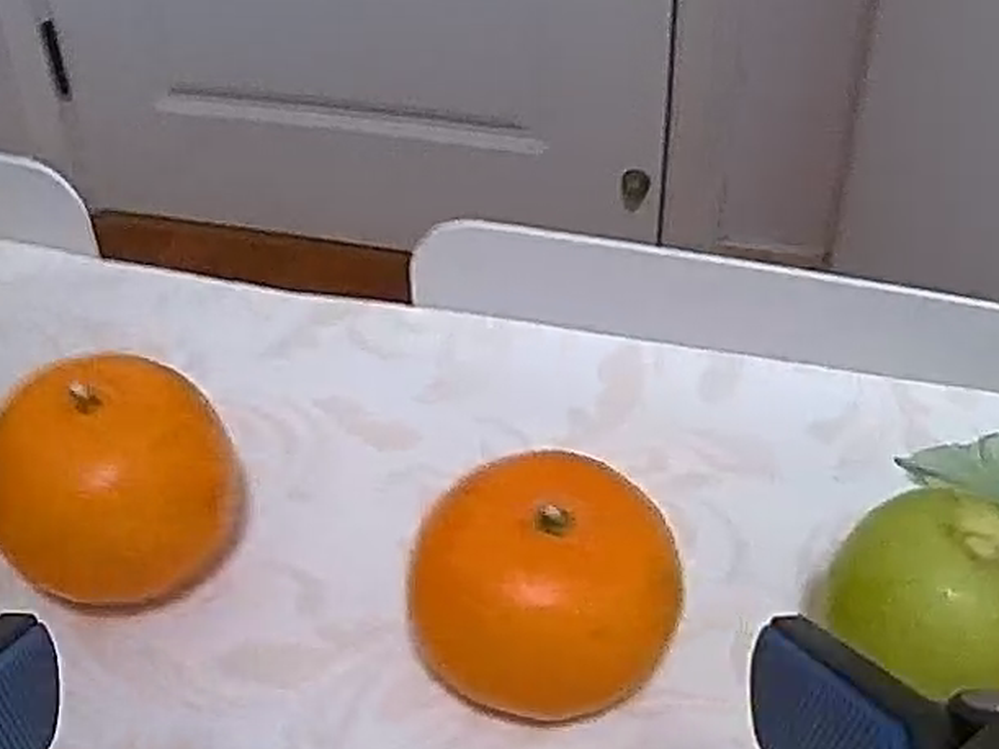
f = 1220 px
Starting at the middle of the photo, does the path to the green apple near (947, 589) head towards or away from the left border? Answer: away from
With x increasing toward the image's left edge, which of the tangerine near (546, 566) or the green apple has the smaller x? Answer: the green apple
